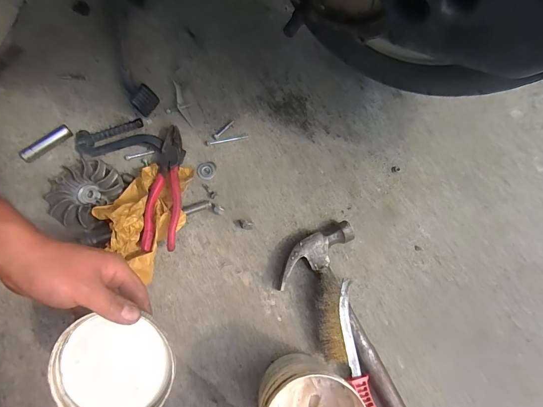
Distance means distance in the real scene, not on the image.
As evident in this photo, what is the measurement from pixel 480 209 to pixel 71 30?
0.77m

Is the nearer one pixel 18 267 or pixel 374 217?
pixel 18 267

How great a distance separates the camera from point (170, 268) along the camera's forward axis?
48.0 cm

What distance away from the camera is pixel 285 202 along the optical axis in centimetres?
52.8

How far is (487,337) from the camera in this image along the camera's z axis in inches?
19.87

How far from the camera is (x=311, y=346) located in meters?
0.48

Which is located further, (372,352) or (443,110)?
(443,110)

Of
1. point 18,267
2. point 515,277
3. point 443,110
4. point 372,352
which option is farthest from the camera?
point 443,110

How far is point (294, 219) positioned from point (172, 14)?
414 mm

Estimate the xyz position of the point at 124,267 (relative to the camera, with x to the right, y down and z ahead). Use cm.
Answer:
(-15.4, 6.7, 33.1)

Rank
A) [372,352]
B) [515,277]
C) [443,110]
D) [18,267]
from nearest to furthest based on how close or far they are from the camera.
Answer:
[18,267] < [372,352] < [515,277] < [443,110]

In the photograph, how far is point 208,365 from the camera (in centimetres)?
45.8

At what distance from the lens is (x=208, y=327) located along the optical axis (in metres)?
0.47

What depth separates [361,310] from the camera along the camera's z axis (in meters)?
0.50

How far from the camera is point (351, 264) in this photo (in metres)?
0.52

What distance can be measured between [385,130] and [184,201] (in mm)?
366

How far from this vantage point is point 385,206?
54.5cm

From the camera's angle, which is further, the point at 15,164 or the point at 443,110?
the point at 443,110

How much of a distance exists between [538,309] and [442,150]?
0.943 ft

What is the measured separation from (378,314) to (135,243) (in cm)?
38.0

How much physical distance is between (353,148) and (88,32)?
19.95 inches

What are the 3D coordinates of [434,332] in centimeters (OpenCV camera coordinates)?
(24.8, 19.7, 50.4)

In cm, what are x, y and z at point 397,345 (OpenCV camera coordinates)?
(18.8, 21.4, 49.4)
